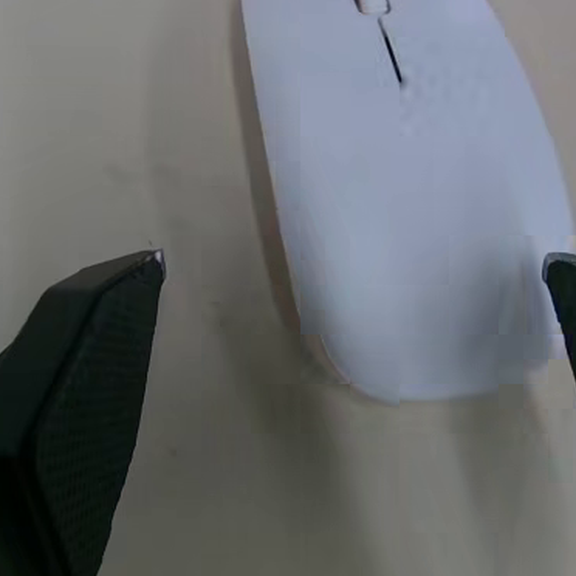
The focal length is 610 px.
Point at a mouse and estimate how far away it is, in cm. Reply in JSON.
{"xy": [421, 198], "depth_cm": 10.6}
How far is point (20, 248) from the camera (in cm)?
11.8
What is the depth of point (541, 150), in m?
0.11
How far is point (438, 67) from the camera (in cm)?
11.9
